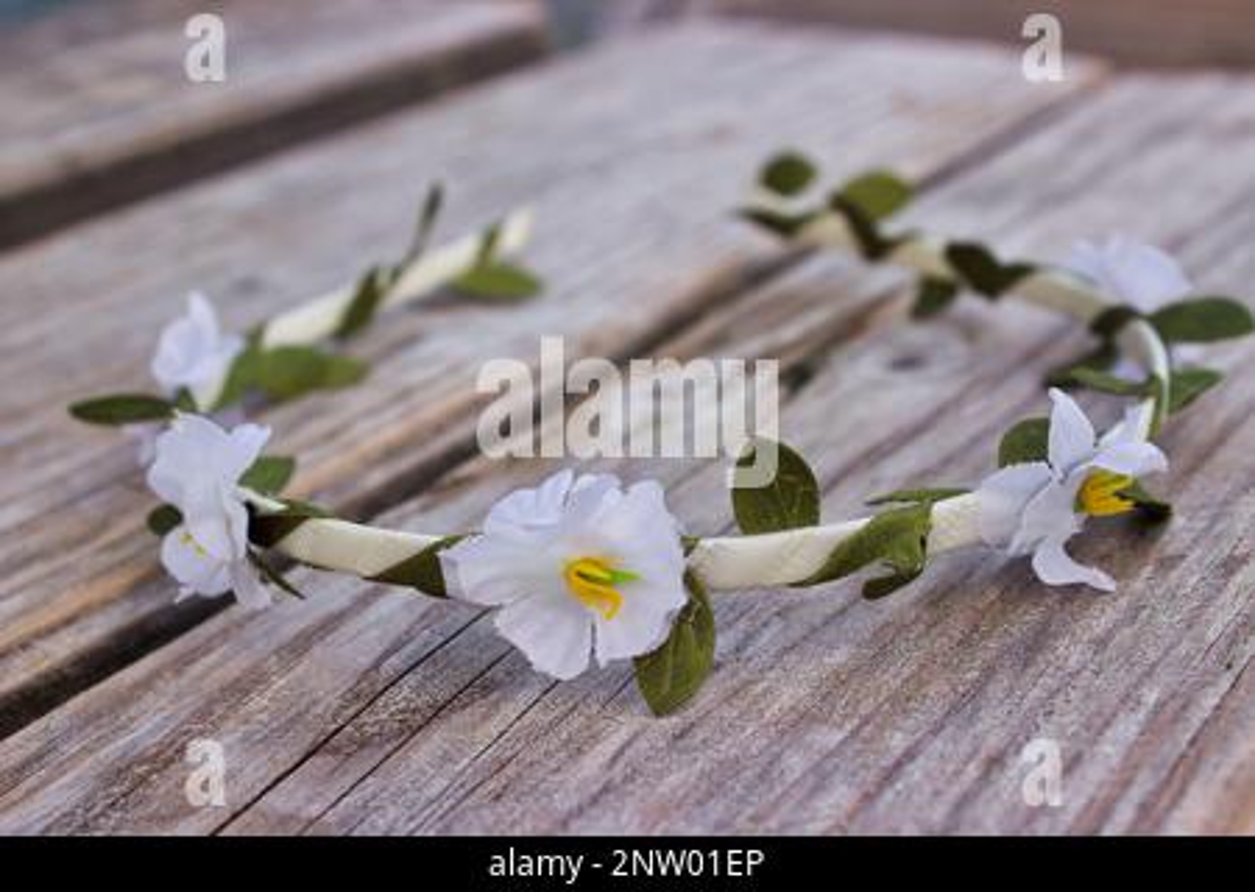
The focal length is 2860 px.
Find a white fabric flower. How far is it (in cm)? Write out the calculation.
Pixel: (575, 570)
Edge pixels: (444, 572), (681, 570)
Size in pixels = √((681 - 444)² + (572 - 570)²) = 237 px
Actual size ≈ 3.7 cm
Depth = focal length × actual size / size in pixels = 2860 × 3.7 / 237 = 44.6 cm
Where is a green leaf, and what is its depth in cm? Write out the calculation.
Pixel: (679, 656)
Edge pixels: (656, 714), (704, 589)
Size in pixels = √((704 - 656)² + (714 - 589)²) = 134 px
Actual size ≈ 2.1 cm
Depth = focal length × actual size / size in pixels = 2860 × 2.1 / 134 = 44.8 cm
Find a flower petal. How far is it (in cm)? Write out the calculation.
Pixel: (500, 570)
Edge pixels: (442, 567), (561, 578)
Size in pixels = √((561 - 442)² + (578 - 567)²) = 120 px
Actual size ≈ 1.9 cm
Depth = focal length × actual size / size in pixels = 2860 × 1.9 / 120 = 45.3 cm
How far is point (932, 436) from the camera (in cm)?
54.9
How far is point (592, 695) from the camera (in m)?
0.45
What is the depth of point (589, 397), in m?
0.59
